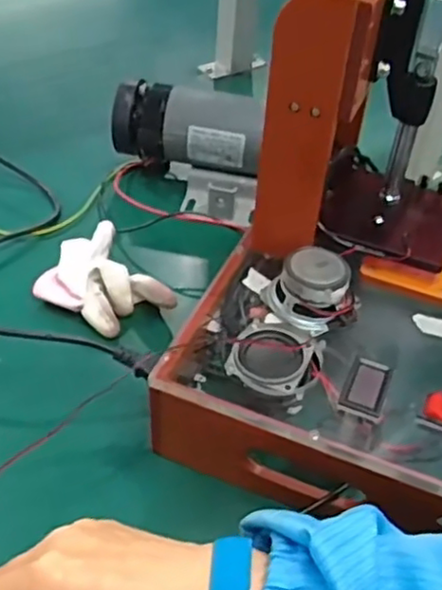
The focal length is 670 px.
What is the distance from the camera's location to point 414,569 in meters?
0.312

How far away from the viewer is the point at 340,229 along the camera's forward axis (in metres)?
0.553

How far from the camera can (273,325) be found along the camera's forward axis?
0.487 meters

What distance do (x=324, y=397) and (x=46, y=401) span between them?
0.222 metres

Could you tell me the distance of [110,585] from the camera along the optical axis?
29.1 centimetres

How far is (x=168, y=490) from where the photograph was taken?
49.0cm

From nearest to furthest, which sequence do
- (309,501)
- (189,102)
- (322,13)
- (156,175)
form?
1. (322,13)
2. (309,501)
3. (189,102)
4. (156,175)

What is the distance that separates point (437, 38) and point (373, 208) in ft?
0.445

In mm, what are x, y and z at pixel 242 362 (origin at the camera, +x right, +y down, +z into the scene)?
(15, 47, 461)

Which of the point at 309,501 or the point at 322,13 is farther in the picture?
the point at 309,501

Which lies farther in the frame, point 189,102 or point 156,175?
point 156,175

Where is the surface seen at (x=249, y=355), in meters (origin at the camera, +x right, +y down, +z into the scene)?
(0.020, 0.043, 0.467)

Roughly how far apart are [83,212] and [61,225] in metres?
0.028

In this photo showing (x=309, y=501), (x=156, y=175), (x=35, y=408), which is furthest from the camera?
(x=156, y=175)

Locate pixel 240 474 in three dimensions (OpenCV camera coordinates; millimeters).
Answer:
(14, 130, 477)

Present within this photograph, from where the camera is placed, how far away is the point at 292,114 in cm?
46.0

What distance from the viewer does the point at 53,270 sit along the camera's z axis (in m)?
0.613

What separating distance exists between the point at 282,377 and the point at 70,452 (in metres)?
0.173

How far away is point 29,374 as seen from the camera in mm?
559

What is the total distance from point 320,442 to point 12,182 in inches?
18.89

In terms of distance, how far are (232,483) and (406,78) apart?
31.6 cm

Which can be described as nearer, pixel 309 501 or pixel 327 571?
pixel 327 571

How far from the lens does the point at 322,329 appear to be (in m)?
0.484
